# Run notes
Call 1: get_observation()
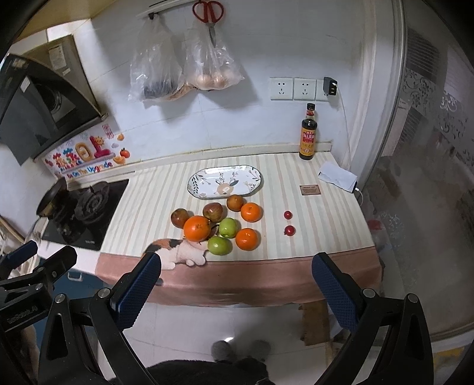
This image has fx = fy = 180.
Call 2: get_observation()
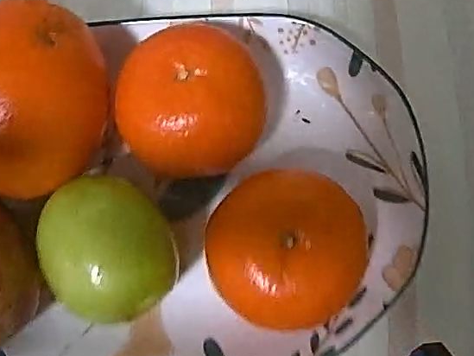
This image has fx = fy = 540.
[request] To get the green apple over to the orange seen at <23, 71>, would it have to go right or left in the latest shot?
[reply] Left.
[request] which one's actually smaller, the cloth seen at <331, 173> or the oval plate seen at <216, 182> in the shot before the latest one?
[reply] The cloth.
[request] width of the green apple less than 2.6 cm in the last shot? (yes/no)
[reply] No.
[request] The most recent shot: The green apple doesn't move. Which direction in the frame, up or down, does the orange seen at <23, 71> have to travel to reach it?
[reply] Down.
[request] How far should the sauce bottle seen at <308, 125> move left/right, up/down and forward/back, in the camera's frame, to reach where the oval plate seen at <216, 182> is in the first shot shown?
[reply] 35.2 cm to the left / 21.8 cm down / 8.8 cm forward.
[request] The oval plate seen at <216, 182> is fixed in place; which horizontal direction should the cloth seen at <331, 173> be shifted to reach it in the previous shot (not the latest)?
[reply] Left.
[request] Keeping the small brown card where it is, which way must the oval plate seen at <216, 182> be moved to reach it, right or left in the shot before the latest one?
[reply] Right.
